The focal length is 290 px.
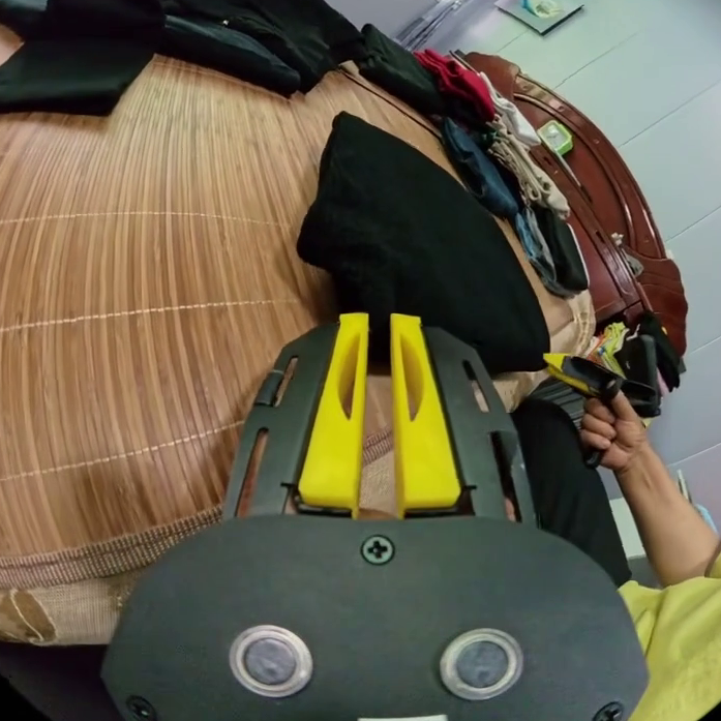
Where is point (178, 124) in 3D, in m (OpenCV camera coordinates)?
(-0.205, -0.245, 0.213)

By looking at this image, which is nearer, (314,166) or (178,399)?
(178,399)

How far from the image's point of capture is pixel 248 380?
194 mm

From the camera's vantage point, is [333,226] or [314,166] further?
[314,166]

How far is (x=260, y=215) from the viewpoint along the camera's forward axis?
0.812ft

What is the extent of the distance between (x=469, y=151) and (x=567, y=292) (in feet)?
2.55

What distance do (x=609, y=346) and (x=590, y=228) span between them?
717 mm

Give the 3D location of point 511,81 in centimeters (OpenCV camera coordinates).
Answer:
(121.7, -222.4, 145.0)

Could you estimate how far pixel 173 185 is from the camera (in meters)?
0.20

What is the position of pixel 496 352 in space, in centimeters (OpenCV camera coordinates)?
(16.2, -0.7, 32.8)

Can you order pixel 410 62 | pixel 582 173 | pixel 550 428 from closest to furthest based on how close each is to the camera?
1. pixel 550 428
2. pixel 410 62
3. pixel 582 173

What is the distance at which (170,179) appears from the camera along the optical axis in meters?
0.20

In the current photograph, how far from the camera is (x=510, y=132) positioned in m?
1.10

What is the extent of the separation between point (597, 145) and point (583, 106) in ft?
1.53

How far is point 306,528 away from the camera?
5.5cm

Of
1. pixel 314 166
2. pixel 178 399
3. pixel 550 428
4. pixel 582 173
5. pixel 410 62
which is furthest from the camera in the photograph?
pixel 582 173

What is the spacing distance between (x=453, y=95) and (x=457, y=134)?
0.35 m

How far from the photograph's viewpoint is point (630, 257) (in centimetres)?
116.6

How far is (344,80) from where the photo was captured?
586 millimetres

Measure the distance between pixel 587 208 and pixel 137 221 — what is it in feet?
6.55

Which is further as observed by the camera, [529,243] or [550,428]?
[529,243]

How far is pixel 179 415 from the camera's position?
0.16 metres

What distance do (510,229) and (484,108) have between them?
592mm
